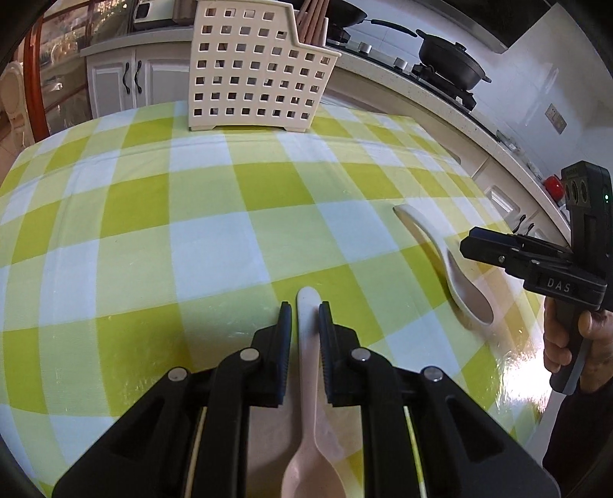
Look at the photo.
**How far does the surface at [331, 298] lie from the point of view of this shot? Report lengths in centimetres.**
14.6

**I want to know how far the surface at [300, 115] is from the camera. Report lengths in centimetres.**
23.4

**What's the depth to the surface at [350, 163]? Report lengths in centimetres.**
24.4

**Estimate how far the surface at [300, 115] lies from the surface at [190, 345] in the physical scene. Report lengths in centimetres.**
24.5

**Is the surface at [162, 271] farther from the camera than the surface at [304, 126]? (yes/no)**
no

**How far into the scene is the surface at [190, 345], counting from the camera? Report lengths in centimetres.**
10.6

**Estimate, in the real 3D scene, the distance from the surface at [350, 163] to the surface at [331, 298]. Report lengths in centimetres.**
16.4

